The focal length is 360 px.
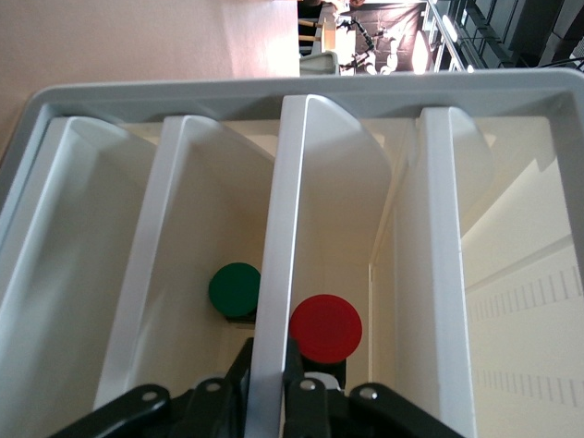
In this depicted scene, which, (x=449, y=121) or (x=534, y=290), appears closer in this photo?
(x=449, y=121)

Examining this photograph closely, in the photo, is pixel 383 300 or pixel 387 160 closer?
pixel 387 160

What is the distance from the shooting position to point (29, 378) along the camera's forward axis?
179 mm

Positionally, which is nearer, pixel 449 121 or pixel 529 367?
pixel 449 121

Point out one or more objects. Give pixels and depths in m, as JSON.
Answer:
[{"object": "red-capped button", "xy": [325, 328], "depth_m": 0.195}, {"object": "green cap", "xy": [236, 289], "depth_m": 0.244}]

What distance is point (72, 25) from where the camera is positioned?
0.23 meters

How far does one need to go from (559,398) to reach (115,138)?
0.914ft

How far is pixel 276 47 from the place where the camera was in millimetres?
870

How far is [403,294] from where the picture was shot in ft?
0.61

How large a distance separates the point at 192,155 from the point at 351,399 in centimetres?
15.1

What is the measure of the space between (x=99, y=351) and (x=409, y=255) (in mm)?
199

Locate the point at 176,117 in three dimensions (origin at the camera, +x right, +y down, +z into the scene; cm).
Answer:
(-6.2, -5.4, 19.3)

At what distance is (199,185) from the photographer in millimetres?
212

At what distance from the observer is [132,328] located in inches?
6.09

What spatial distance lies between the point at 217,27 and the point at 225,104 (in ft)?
1.14

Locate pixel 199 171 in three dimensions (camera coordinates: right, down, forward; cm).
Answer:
(-5.5, -2.8, 21.2)

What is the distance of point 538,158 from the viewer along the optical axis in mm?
189

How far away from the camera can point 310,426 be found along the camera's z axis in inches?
3.51
